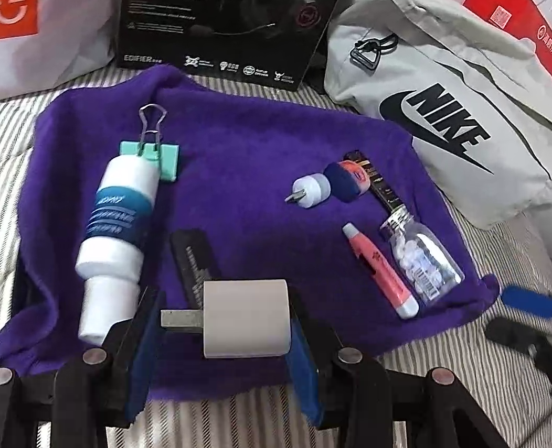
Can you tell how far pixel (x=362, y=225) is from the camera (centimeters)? 26.7 centimeters
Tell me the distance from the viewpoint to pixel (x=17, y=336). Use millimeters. 103 millimeters
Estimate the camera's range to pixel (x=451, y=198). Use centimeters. 34.7 centimeters
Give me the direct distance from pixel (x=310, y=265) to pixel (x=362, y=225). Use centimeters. 7.0 centimeters
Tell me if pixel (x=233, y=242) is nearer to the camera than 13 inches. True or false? True
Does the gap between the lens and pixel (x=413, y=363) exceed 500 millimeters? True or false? False
